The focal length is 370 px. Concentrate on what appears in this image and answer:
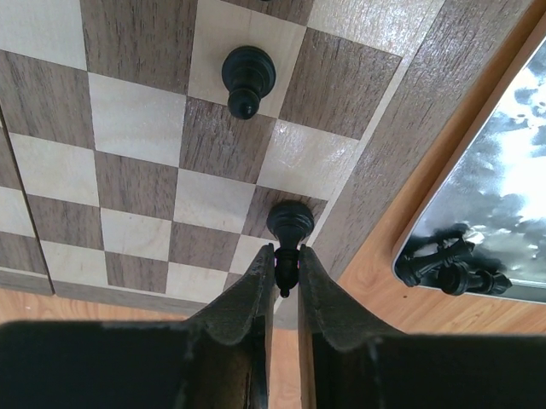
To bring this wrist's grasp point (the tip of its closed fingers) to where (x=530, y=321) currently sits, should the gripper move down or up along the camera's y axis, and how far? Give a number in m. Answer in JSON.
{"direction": "down", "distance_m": 0.068}

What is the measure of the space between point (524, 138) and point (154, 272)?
0.590ft

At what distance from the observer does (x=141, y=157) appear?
0.136m

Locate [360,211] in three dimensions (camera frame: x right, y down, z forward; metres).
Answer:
(0.036, 0.003, 0.152)

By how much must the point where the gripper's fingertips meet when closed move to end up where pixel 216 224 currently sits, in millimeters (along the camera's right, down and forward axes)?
(-30, -10, 12)

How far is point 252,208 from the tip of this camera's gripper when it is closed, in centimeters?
2.3

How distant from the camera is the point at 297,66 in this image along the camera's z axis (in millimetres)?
109

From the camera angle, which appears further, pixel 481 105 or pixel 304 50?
pixel 481 105

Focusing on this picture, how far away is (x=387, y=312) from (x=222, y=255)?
0.143m

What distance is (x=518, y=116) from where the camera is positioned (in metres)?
0.141

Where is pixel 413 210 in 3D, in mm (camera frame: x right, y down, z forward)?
(72, 3, 185)

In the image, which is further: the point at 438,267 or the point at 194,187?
the point at 438,267

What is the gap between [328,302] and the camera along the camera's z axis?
8.7cm

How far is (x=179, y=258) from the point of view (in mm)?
179

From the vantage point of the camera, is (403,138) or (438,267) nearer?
(403,138)

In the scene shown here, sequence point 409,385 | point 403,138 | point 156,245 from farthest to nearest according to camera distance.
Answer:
point 156,245 → point 403,138 → point 409,385

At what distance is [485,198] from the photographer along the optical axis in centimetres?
17.3

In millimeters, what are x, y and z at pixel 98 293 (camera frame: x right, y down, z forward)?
(-95, 49, 205)

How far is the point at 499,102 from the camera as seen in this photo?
5.13 inches

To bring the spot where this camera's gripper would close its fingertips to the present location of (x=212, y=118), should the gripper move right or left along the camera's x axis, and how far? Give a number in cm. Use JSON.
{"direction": "left", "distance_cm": 2.6}

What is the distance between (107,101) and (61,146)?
0.029 m

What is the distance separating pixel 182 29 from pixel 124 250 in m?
0.111

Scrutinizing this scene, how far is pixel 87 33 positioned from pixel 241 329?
93mm

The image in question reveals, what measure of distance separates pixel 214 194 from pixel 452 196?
112mm

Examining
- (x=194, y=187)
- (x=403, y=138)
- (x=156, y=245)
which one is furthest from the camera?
(x=156, y=245)

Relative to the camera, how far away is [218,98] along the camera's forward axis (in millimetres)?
118

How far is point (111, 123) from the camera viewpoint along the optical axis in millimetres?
127
